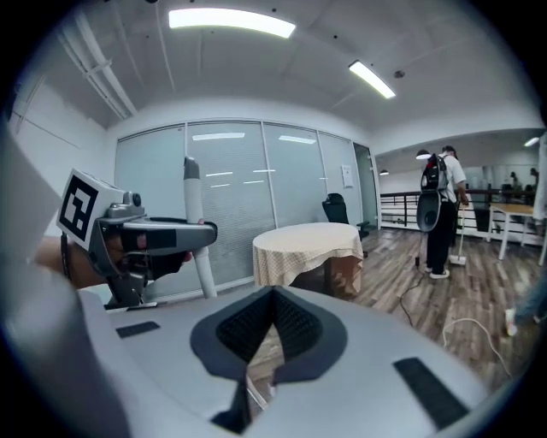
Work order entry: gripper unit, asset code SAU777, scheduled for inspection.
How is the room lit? Bright white ceiling lights
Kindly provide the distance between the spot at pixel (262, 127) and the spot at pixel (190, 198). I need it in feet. 6.9 feet.
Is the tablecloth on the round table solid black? No, the tablecloth is a light, pale color.
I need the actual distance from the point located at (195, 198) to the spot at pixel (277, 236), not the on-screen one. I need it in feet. 3.8 feet.
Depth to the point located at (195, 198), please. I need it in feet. 0.5 feet.
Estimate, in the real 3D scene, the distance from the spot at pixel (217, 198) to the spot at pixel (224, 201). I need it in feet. 0.3 feet.
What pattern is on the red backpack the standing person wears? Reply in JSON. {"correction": "The backpack is not red; it is mostly black."}
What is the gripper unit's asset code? SAU777
